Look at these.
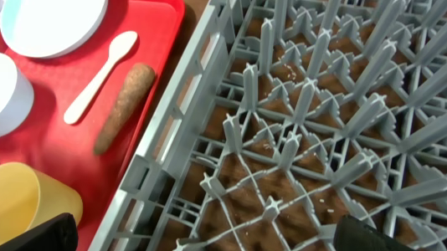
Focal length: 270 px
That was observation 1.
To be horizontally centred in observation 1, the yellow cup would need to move right.
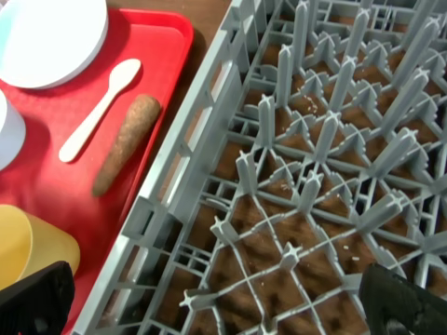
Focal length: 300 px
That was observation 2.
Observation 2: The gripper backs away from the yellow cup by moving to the right.
